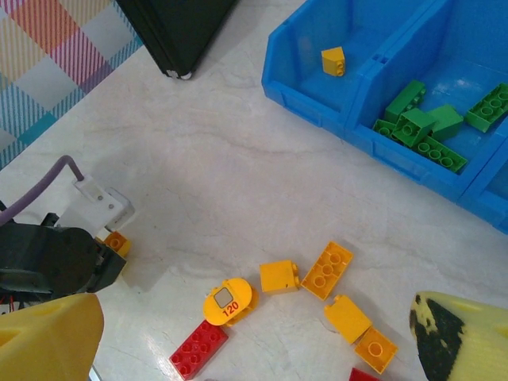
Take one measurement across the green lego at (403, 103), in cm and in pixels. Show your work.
Physical span ≈ 7.0 cm
Edges: (387, 120), (423, 84)
Span in the image = √((423 − 387)² + (120 − 84)²) = 51 px
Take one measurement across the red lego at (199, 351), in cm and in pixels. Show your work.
Physical span ≈ 3.5 cm
Edges: (186, 339), (209, 360)
Span in the image = √((209 − 186)² + (360 − 339)²) = 31 px
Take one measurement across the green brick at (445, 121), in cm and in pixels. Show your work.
Physical span ≈ 4.2 cm
Edges: (440, 106), (450, 137)
Span in the image = √((450 − 440)² + (137 − 106)²) = 33 px
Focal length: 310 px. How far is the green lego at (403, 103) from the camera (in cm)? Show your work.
Depth = focal length × physical span ÷ span in the image = 310 × 7.0 ÷ 51 = 42.5 cm
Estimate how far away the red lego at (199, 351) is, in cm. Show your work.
Depth = focal length × physical span ÷ span in the image = 310 × 3.5 ÷ 31 = 35.0 cm
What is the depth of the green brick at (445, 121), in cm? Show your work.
Depth = focal length × physical span ÷ span in the image = 310 × 4.2 ÷ 33 = 39.5 cm
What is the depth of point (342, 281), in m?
0.368
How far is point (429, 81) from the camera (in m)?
0.454
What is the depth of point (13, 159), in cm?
69.5
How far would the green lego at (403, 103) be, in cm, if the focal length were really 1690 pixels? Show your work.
Depth = focal length × physical span ÷ span in the image = 1690 × 7.0 ÷ 51 = 232.0 cm
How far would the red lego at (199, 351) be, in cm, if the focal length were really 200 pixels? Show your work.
Depth = focal length × physical span ÷ span in the image = 200 × 3.5 ÷ 31 = 22.6 cm
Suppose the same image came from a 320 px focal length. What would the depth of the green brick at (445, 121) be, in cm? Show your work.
Depth = focal length × physical span ÷ span in the image = 320 × 4.2 ÷ 33 = 40.7 cm
